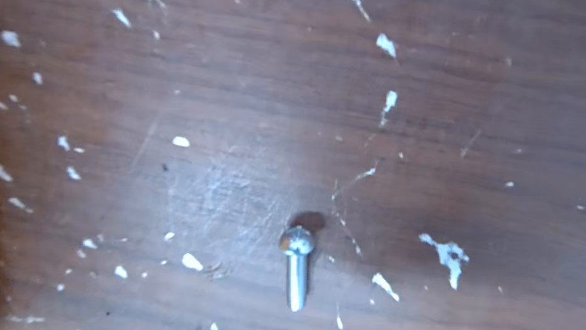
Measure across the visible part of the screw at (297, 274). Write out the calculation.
Actual size ~ 2.4 cm
Endpoints: (297, 226), (297, 310)
Size in pixels = 310 - 226 = 84 px
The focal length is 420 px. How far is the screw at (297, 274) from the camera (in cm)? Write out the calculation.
Depth = focal length * actual size / size in pixels = 420 * 2.4 / 84 = 12.0 cm
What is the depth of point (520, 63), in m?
0.105
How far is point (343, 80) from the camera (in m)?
0.108
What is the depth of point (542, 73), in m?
0.105
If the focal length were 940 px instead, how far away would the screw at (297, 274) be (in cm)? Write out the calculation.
Depth = focal length * actual size / size in pixels = 940 * 2.4 / 84 = 26.9 cm
